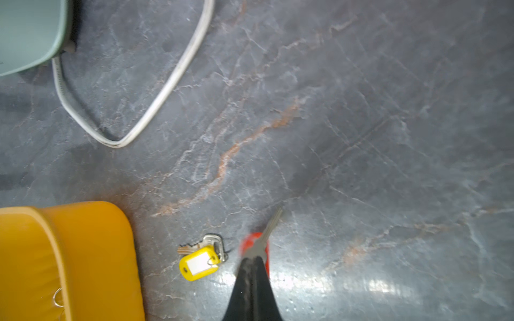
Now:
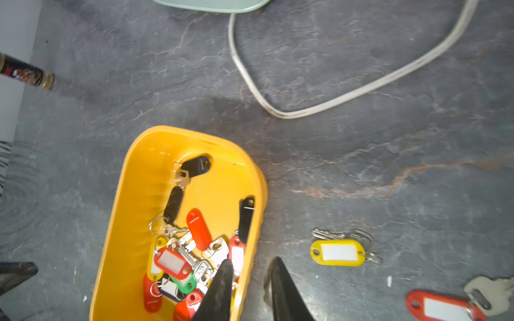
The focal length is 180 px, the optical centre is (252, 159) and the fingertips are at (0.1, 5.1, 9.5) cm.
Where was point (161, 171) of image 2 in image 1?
[41, 243]
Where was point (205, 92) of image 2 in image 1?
[63, 147]
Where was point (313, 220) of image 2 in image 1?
[175, 238]
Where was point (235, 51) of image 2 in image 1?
[63, 97]
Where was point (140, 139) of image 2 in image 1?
out of view
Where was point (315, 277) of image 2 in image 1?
[194, 295]
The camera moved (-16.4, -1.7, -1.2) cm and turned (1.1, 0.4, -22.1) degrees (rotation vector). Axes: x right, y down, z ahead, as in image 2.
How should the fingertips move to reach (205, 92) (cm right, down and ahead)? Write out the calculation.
In image 1: (63, 147)
Lens distortion: small
Without the rotation = (63, 147) rotated by (-1.1, -0.4, 22.1) degrees = (79, 80)
Disparity in x = 79 - 205 = -126 px
Pixels from centre = 79 - 252 = -173 px
Depth = (focal length * move right - pixels from centre * move ahead) / disparity = (180 * (-16.4) - (-173) * (-1.2)) / (-126) = (-2952 - 207.6) / (-126) = -3159.6 / (-126) = 25.1 cm
Right of the camera ≈ -6.6 cm
Down from the camera ≈ -8.7 cm
Offset = (right, down, depth) - fingertips = (-6.6, -8.7, 25.1) - (0.1, 5.1, 9.5) = (-6.7, -13.8, 15.6) cm
Between the fingers? no
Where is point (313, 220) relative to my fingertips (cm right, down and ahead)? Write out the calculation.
In image 1: (175, 238)
Lens distortion: small
Without the rotation = (175, 238) rotated by (-1.1, -0.4, 22.1) degrees = (148, 207)
Disparity in x = 148 - 313 = -165 px
Pixels from centre = 148 - 252 = -104 px
Depth = (focal length * move right - pixels from centre * move ahead) / disparity = (180 * (-16.4) - (-104) * (-1.2)) / (-165) = (-2952 - 124.8) / (-165) = -3076.8 / (-165) = 18.6 cm
Right of the camera ≈ 6.4 cm
Down from the camera ≈ 5.9 cm
Offset = (right, down, depth) - fingertips = (6.4, 5.9, 18.6) - (0.1, 5.1, 9.5) = (6.3, 0.8, 9.1) cm
Between the fingers? no
